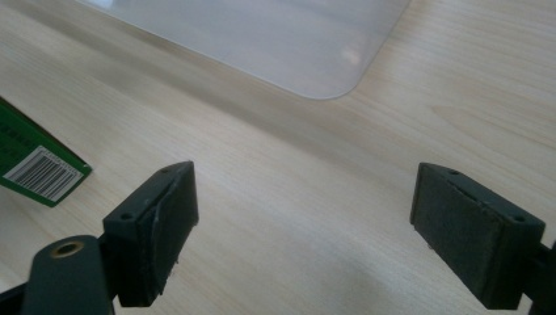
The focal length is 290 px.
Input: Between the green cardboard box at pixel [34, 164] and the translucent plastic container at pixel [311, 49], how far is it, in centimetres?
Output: 18.5 cm
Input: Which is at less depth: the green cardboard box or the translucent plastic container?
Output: the green cardboard box
